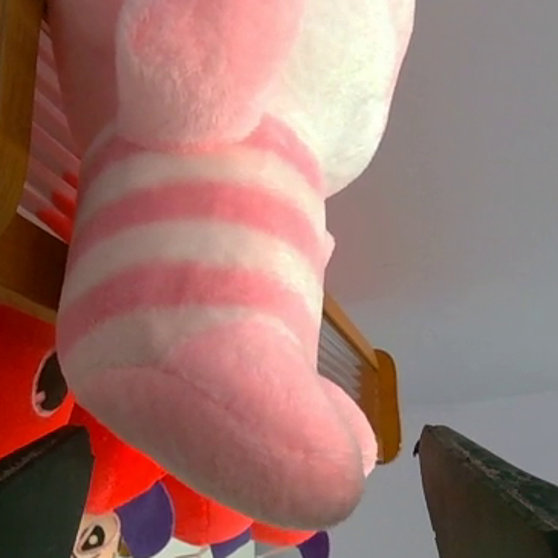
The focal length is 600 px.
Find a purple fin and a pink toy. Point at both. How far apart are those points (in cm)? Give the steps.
Purple fin: pixel (145, 519), depth ~ 28.9 cm
Pink toy: pixel (223, 110), depth ~ 11.3 cm
Gap in the image plane ~ 13.3 cm
Depth gap = 28.9 - 11.3 = 17.6 cm
Straight-line distance = sqrt(gap in the image plane**2 + depth gap**2) = sqrt(13.3**2 + 17.6**2) = 22.1 cm
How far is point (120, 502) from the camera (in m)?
0.279
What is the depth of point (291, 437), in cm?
10.6
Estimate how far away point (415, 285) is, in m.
0.543
